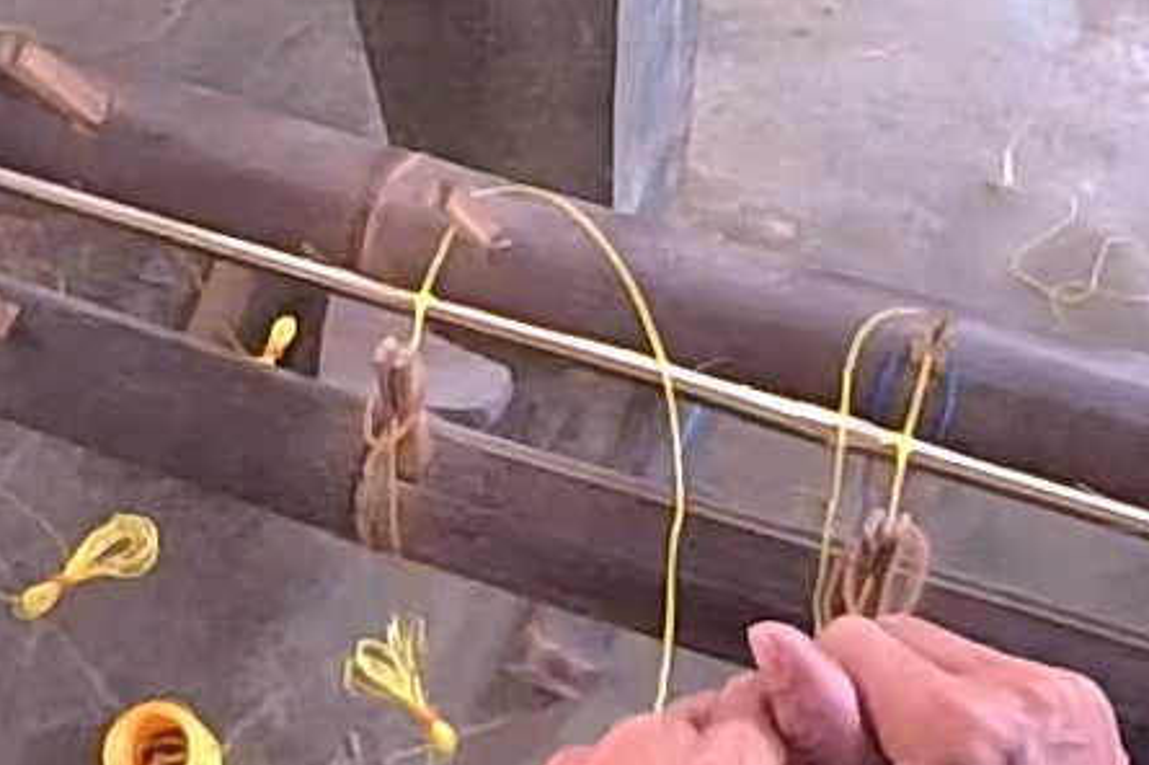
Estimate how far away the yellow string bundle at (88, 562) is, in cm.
92.6
